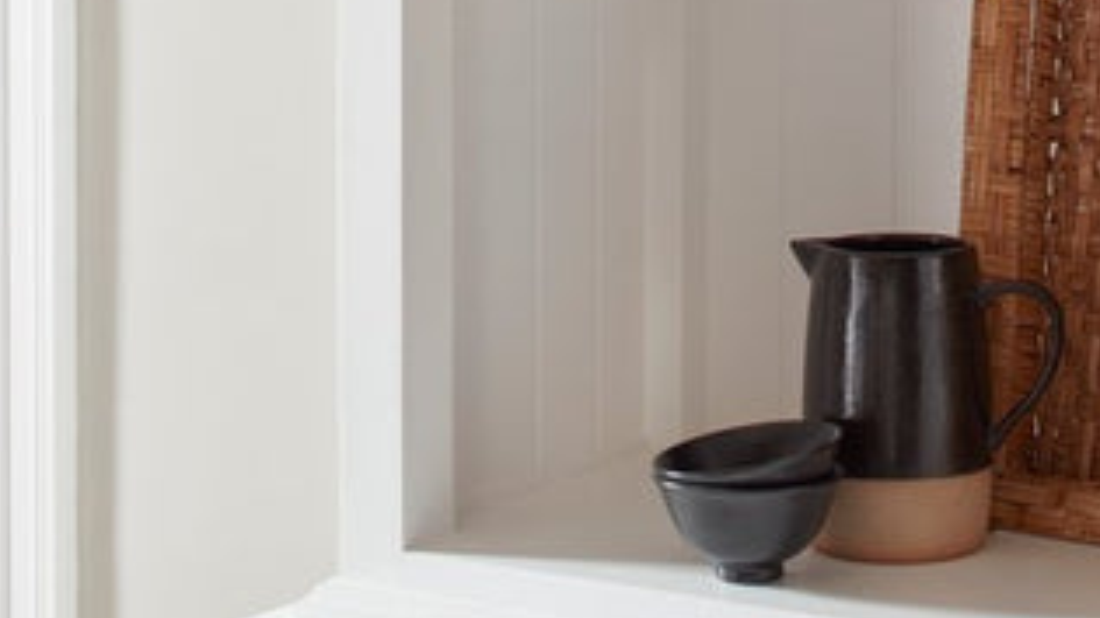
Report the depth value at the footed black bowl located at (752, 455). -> 234.7 cm.
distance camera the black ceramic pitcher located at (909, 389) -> 230.6 cm.
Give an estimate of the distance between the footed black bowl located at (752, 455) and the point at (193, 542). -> 45.3 cm.
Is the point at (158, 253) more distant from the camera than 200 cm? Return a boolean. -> True
